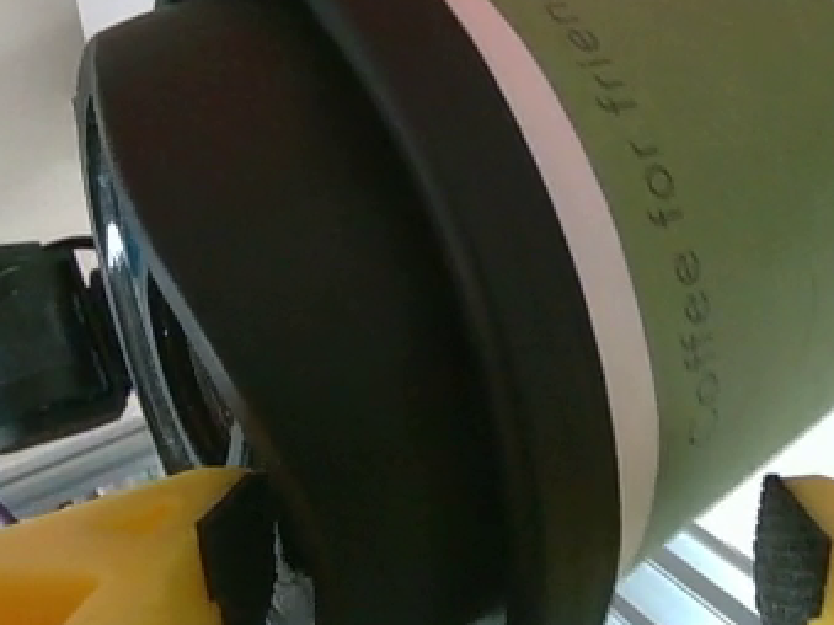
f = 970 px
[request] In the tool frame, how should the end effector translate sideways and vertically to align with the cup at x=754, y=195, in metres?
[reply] 0.023 m right; 0.028 m up.
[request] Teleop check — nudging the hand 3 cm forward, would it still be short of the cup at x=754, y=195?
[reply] No.
